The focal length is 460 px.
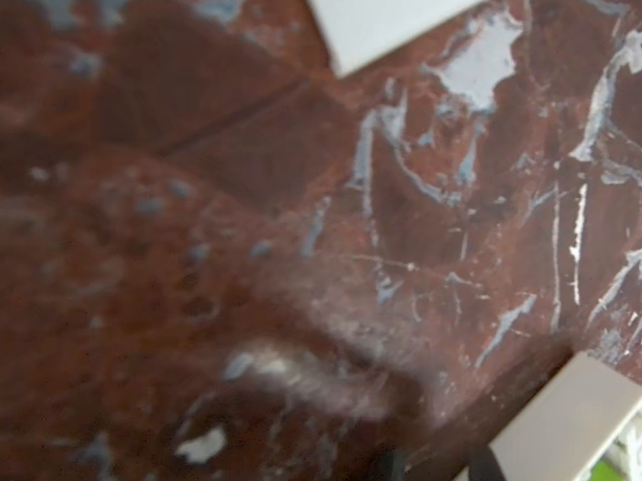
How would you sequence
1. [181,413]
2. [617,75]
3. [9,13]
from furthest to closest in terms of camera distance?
[617,75], [181,413], [9,13]

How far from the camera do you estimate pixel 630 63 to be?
0.323ft

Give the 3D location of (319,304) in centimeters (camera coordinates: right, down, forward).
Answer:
(0.1, 1.0, 8.2)

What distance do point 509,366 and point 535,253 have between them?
27 mm

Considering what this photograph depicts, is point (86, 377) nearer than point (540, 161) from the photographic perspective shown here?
Yes

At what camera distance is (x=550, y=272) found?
0.105 m

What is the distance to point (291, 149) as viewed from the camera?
0.239ft

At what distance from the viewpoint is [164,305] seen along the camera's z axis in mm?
72

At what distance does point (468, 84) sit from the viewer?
0.269ft

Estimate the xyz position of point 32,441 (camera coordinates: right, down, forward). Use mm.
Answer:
(-35, 24, 71)

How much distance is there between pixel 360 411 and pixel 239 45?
2.53 inches

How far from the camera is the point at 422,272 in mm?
89

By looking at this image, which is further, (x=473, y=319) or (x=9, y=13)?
(x=473, y=319)

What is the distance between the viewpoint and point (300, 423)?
3.43 inches

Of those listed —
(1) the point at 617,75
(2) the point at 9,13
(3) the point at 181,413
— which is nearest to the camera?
(2) the point at 9,13

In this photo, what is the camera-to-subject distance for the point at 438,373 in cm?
9.8

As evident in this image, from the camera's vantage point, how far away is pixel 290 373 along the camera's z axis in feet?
0.274

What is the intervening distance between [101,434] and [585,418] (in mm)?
98

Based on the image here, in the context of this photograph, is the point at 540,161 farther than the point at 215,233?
Yes

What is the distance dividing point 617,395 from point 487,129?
72 millimetres

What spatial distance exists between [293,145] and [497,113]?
0.042m

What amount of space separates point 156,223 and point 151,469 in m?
0.035

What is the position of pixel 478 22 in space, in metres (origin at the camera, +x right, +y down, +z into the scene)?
(0.029, -0.038, 0.079)
